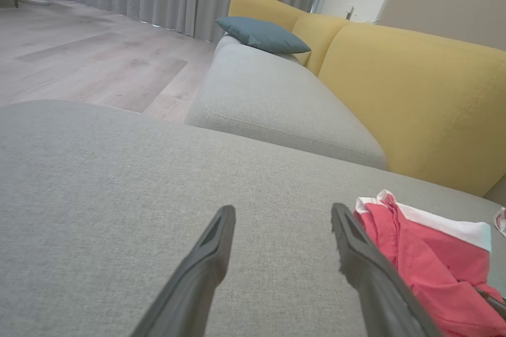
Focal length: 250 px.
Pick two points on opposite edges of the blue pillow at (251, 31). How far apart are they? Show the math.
True span ≈ 65.5 cm
Edge pixels: (216, 20), (310, 50)
Span in pixels = √((310 − 216)² + (50 − 20)²) = 99 px
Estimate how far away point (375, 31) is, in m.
1.05
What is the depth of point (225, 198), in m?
0.26
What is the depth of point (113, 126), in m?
0.32
